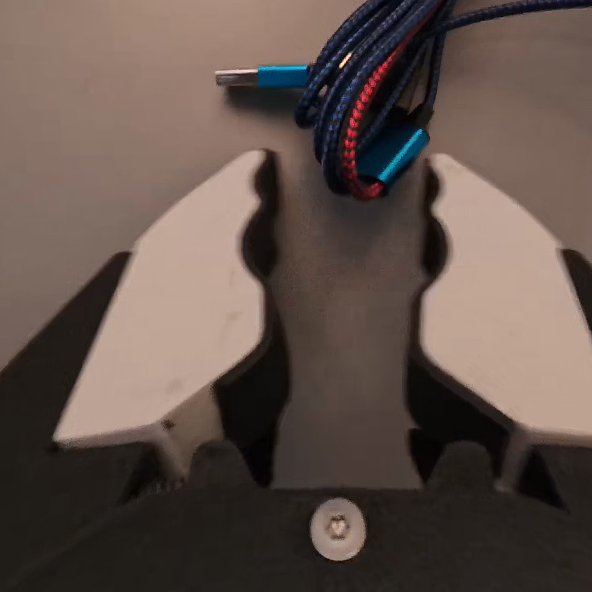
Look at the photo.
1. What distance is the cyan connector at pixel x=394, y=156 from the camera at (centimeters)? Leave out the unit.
12.7
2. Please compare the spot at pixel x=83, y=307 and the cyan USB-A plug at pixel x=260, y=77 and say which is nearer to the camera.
spot at pixel x=83, y=307
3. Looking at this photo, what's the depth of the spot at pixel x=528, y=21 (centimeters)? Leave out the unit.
14.6
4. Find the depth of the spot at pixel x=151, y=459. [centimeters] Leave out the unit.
7.0
